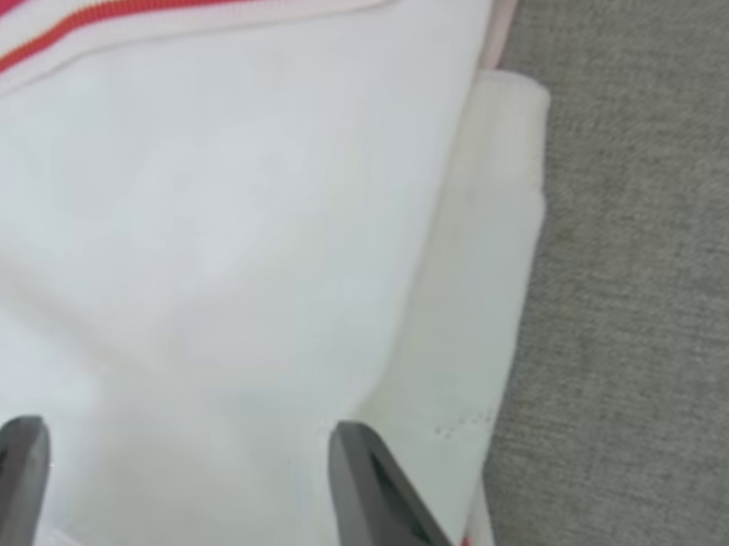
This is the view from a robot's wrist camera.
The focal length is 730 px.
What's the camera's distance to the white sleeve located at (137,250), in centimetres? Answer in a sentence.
The white sleeve located at (137,250) has a depth from the camera of 12.4 centimetres.
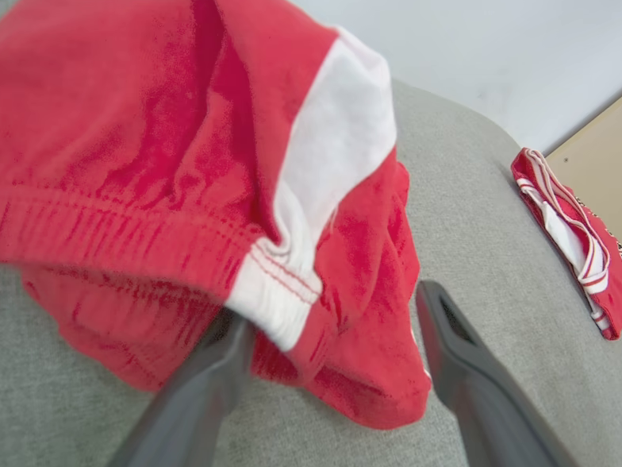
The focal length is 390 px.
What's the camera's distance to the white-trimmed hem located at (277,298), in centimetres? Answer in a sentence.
The white-trimmed hem located at (277,298) has a depth from the camera of 8.9 centimetres.
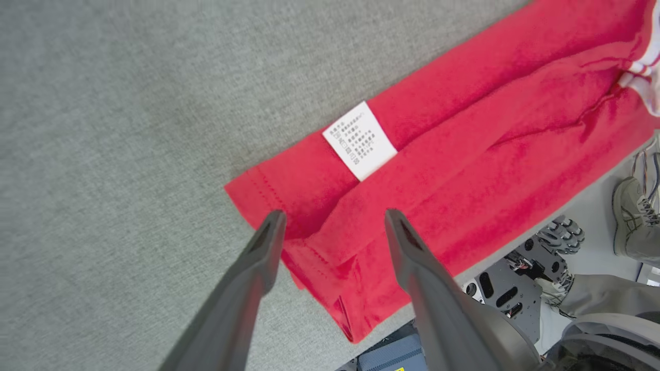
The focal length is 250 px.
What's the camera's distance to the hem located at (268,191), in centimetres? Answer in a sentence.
The hem located at (268,191) has a depth from the camera of 11.8 centimetres.
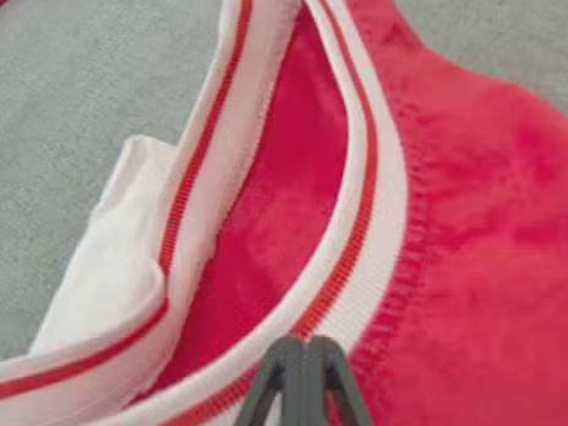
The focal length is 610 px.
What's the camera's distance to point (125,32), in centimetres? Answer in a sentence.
Point (125,32) has a depth from the camera of 28.5 centimetres.
